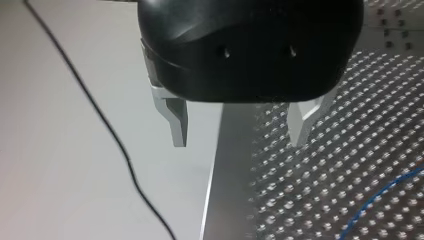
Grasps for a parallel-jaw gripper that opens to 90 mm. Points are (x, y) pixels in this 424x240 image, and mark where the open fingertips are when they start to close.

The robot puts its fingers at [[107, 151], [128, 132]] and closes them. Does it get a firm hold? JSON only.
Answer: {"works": true}

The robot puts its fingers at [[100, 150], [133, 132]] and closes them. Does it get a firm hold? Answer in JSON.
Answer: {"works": true}

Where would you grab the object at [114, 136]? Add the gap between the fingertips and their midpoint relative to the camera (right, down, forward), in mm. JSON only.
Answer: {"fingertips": [[105, 147], [129, 136]], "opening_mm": 28, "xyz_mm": [-110, 14, 342]}

